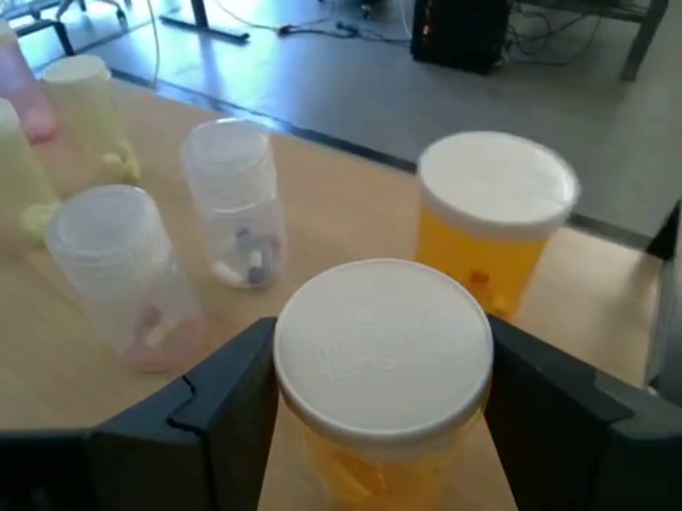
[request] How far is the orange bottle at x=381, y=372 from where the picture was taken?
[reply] 3 inches
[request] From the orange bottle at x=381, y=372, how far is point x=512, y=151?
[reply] 4 inches
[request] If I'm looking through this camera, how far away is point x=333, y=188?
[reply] 9 inches
